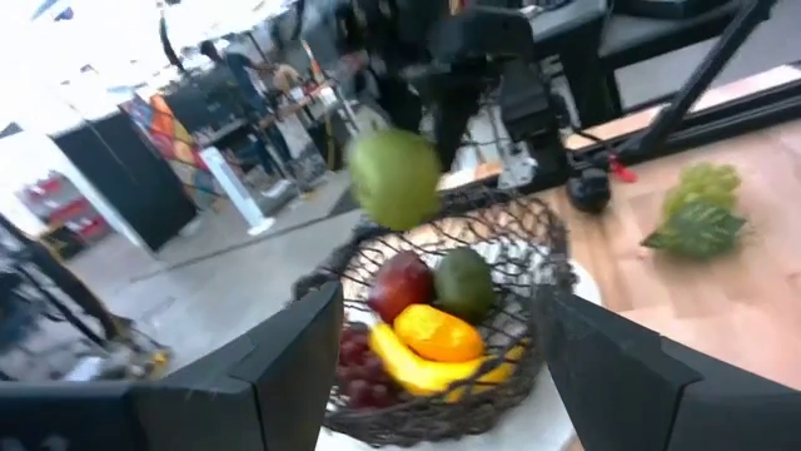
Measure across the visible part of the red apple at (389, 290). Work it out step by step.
Actual size ≈ 8.0 cm
Endpoints: (368, 303), (429, 269)
Size in the image = √((429 - 368)² + (303 - 269)²) = 70 px
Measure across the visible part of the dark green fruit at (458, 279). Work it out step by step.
Actual size ≈ 7.3 cm
Endpoints: (434, 267), (496, 298)
Size in the image = √((496 - 434)² + (298 - 267)²) = 69 px
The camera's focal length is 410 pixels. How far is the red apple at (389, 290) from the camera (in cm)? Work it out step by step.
Distance = focal length · actual size / size in the image = 410 · 8.0 / 70 = 46.9 cm
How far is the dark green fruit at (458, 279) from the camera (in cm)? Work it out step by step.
Distance = focal length · actual size / size in the image = 410 · 7.3 / 69 = 43.4 cm
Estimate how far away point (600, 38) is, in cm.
88.0
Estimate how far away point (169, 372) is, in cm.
249.8
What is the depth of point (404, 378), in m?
0.360
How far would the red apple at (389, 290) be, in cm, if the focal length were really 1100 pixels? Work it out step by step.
Distance = focal length · actual size / size in the image = 1100 · 8.0 / 70 = 125.7 cm
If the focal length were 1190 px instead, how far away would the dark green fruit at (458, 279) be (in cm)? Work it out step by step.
Distance = focal length · actual size / size in the image = 1190 · 7.3 / 69 = 125.9 cm
